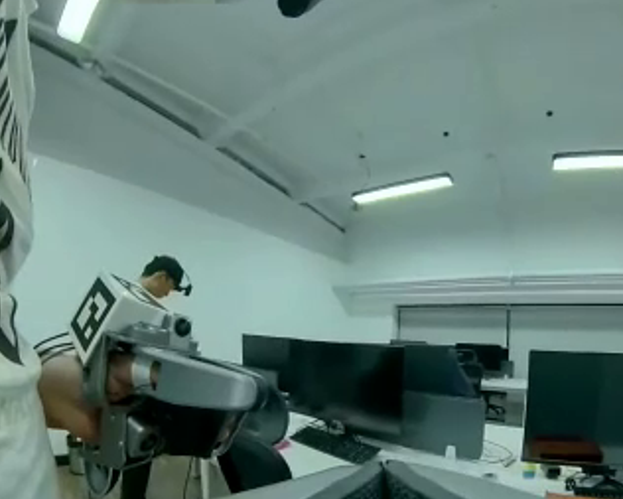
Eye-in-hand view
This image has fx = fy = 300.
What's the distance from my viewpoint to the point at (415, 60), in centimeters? 236.2 centimeters
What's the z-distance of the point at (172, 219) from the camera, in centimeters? 324.0 centimeters
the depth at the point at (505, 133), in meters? 2.779 meters
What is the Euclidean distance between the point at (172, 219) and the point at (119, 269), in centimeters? 77.4 centimeters
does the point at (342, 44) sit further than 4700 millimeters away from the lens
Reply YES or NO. NO
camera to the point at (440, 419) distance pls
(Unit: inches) 39.1 inches
